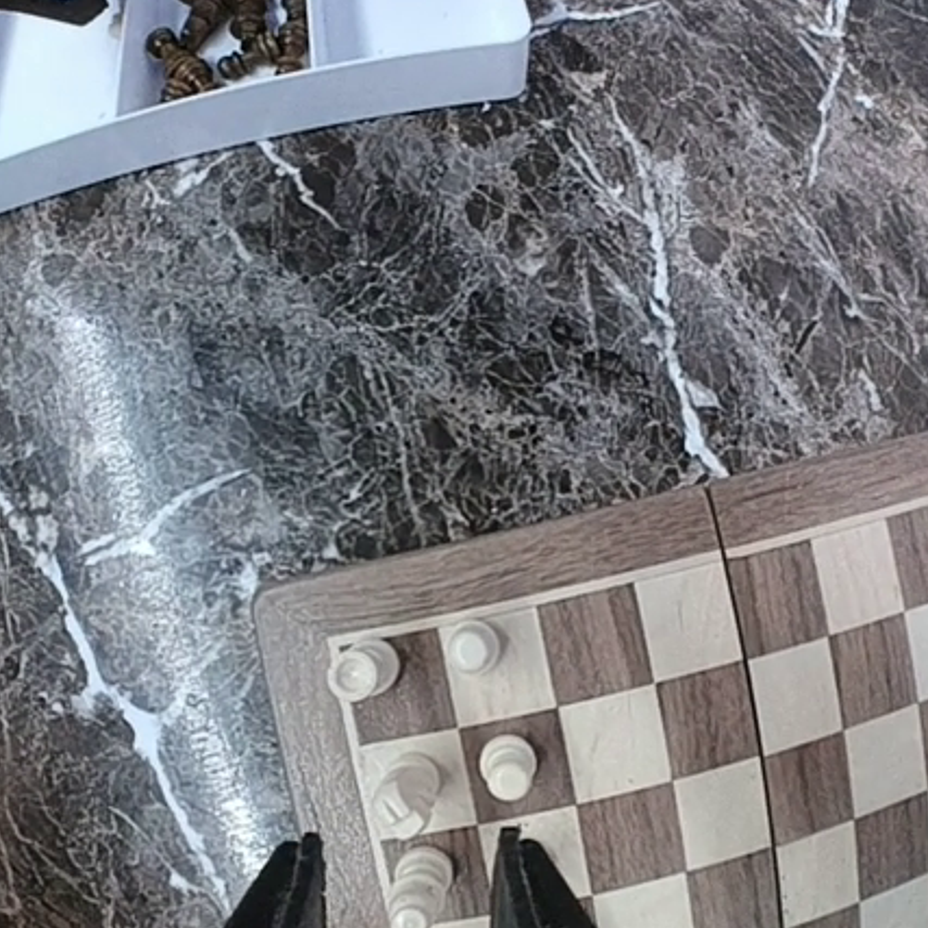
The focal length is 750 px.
Compared with the jaws, the board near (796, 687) is off to the right.
Lining my fingers up with the white tray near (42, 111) takes a sideways move of 6.8 inches left.
Depth-wise, along the approach, the pawn near (422, 874) lies in front of the fingers by 2.8 inches.
Looking down the gripper's axis, the fingertips are behind the white tray by 10.9 inches.
To be level with the board, the gripper must still advance 3.7 inches.
